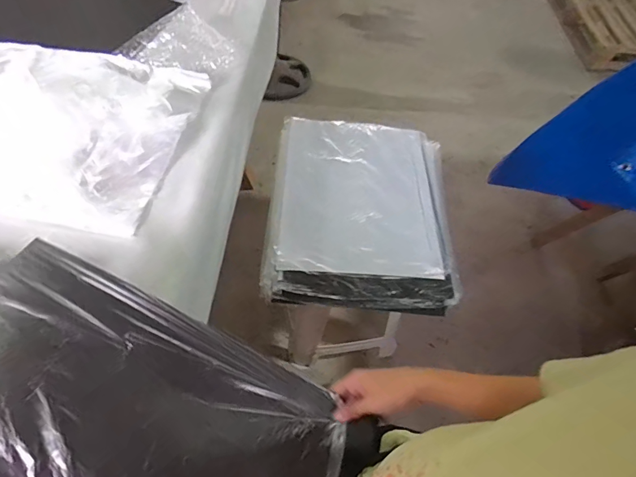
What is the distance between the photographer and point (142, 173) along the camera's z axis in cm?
74.1

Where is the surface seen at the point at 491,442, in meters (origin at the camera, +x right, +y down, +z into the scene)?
(0.104, 0.122, 0.251)

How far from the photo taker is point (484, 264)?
170.5 cm

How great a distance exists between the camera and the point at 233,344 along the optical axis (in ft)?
1.743

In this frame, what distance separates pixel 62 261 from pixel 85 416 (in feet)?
0.666

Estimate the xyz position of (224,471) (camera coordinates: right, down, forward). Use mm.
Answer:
(-100, 249, 449)

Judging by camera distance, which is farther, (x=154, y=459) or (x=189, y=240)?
(x=189, y=240)

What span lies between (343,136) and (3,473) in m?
0.982

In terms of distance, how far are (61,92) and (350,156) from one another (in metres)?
0.669

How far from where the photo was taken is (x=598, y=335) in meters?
1.560

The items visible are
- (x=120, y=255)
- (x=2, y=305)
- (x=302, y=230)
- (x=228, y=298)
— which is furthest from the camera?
(x=228, y=298)

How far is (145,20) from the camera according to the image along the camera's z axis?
3.609 feet

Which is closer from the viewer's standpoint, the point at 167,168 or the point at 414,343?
the point at 167,168

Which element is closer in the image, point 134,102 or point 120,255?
point 120,255

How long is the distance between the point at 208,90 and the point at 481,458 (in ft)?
2.741

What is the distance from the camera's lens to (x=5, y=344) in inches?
18.33

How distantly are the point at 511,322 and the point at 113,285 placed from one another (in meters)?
1.551

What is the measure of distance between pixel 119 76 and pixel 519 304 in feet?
5.093

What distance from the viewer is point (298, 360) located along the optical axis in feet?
4.416

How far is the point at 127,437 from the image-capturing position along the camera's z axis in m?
0.438

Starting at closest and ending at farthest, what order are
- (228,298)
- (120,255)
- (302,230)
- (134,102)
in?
(120,255) → (134,102) → (302,230) → (228,298)

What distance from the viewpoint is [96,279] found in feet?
1.745

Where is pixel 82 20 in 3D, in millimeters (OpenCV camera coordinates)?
(-587, -545, 1051)
